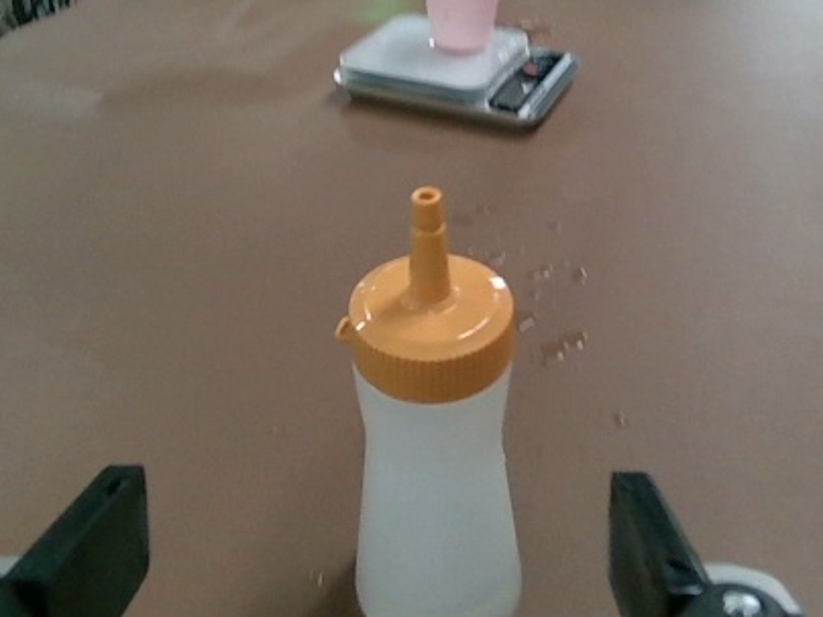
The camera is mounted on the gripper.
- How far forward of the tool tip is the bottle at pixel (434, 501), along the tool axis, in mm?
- About 107 millimetres.
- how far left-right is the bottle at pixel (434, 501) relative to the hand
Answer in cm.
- 1.1 centimetres to the right.
